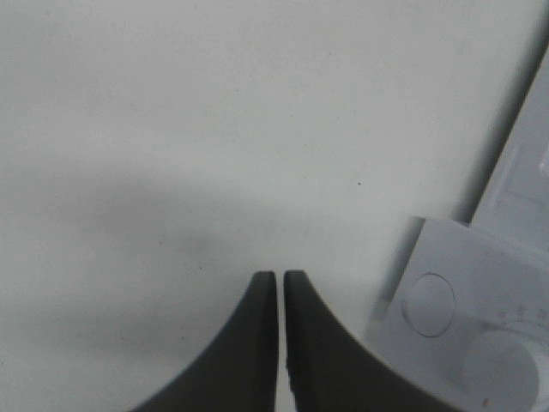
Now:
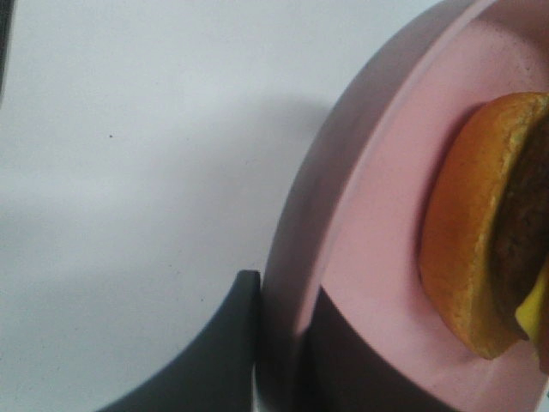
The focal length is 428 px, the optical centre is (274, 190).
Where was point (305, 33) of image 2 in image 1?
[178, 66]
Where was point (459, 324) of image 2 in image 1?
out of view
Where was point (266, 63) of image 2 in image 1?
[105, 93]
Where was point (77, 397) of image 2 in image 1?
out of view
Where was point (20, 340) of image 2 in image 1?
out of view
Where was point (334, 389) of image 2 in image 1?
on the gripper
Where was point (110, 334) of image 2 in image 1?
out of view
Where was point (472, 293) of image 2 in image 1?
out of view
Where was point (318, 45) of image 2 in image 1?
[199, 84]
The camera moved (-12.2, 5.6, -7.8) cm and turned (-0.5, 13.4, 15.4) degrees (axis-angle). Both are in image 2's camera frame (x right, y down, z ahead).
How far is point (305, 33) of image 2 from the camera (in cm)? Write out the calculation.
In image 1: (178, 66)
Lens distortion: small
Without the rotation = (178, 66) rotated by (0.5, -13.4, -15.4) degrees = (31, 97)
Shift in x = 31 - 305 = -274 px
Pixels from centre = 31 - 274 = -243 px
Depth = (focal length * move right - pixels from centre * move ahead) / shift = (428 * (-12.2) - (-243) * (-7.8)) / (-274) = (-5221.6 - 1895.4) / (-274) = -7117 / (-274) = 26.0 cm
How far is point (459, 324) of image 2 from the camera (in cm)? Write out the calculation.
In image 1: out of view, so can't triangulate
Depth ~ 14.6 cm
